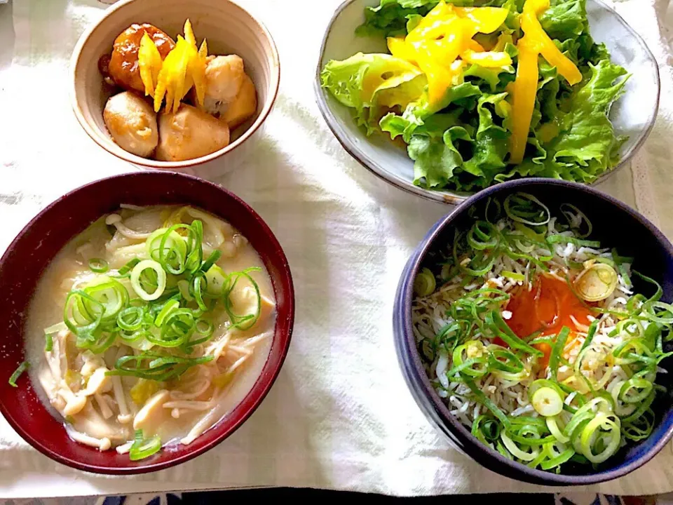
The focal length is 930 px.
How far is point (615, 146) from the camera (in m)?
0.387
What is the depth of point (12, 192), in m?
0.387
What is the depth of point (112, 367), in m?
0.335
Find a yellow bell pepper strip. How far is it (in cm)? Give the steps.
Location: (522, 99)
Opposite edges: (517, 163), (525, 37)
Apparent span = sqrt((525 - 517)^2 + (163 - 37)^2) = 126 px
True span: about 5.2 cm
Distance from the camera = focal length * true span / apparent span = 930 * 5.2 / 126 = 38.4 cm
